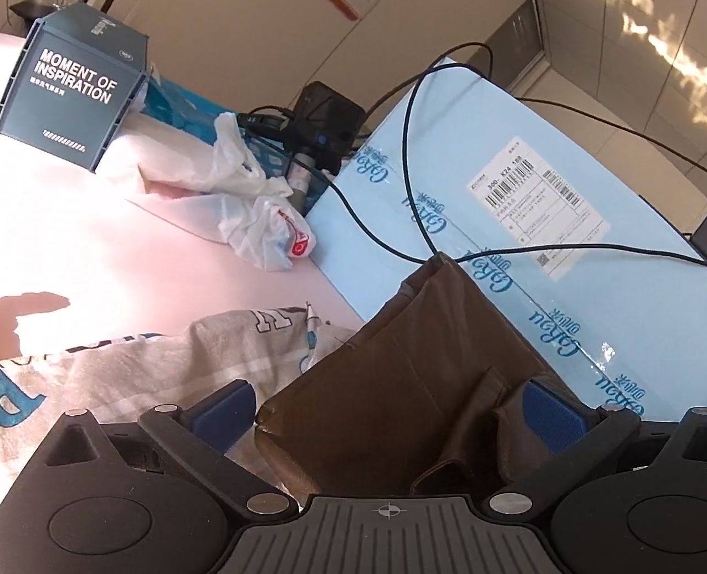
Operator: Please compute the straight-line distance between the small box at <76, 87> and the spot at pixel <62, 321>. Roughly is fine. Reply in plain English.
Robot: Somewhere around 19 cm.
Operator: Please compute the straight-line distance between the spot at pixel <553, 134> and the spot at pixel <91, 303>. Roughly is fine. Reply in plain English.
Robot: Somewhere around 40 cm.
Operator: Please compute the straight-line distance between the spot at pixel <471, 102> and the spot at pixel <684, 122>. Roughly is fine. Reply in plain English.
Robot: Somewhere around 335 cm.
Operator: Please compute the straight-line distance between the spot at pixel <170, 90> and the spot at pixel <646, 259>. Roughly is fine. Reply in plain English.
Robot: Somewhere around 56 cm.
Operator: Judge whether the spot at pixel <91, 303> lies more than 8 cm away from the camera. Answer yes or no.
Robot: yes
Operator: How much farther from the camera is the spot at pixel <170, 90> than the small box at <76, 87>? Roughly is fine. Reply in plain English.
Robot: Close to 21 cm.
